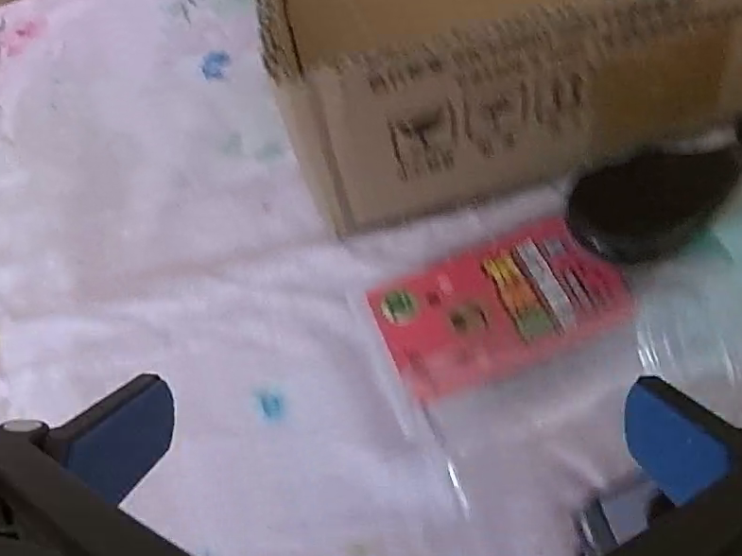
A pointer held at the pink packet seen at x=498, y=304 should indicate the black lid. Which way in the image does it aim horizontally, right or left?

right

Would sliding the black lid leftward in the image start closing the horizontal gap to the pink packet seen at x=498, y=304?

yes

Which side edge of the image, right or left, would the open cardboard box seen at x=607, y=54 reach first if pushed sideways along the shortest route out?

right

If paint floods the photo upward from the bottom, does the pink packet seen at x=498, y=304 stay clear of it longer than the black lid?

no

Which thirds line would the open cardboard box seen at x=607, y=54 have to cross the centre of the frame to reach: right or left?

left

